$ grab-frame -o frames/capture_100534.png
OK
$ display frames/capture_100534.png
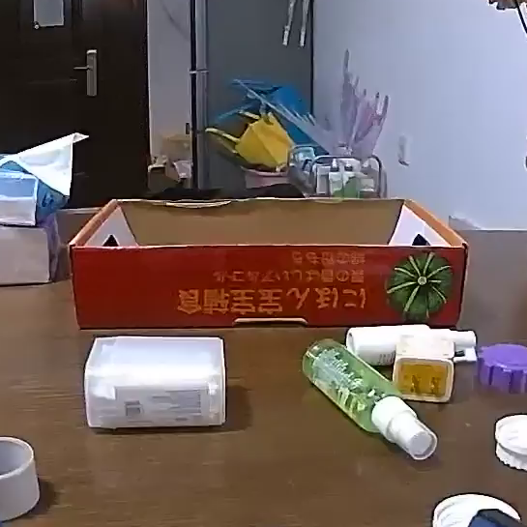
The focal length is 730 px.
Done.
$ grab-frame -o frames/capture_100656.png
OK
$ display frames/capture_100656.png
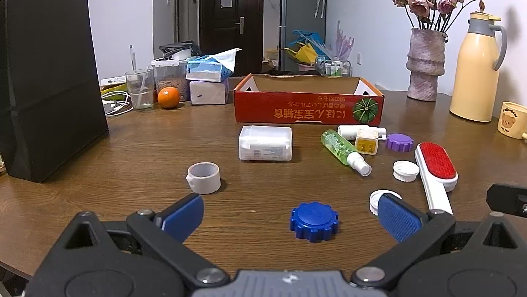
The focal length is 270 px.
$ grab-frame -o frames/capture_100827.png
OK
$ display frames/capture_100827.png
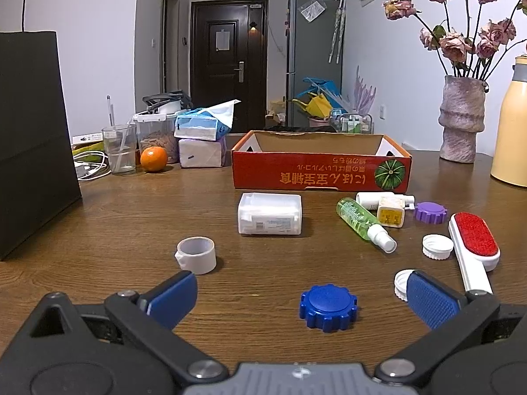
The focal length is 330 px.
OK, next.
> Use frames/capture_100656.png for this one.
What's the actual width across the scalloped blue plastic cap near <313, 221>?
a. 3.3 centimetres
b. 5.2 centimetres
b. 5.2 centimetres
